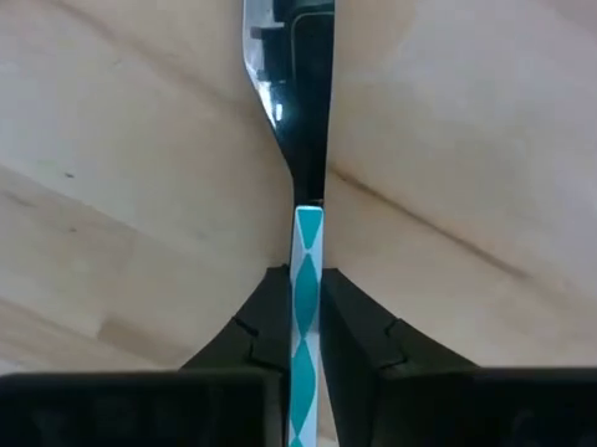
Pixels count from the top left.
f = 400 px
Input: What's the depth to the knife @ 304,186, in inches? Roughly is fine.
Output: 4
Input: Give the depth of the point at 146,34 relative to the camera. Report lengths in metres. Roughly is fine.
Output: 0.09
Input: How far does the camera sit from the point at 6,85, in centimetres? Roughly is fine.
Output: 9
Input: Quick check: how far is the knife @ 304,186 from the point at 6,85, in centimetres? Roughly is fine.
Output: 8
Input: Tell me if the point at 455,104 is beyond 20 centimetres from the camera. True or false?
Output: False
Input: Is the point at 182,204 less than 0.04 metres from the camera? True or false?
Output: False
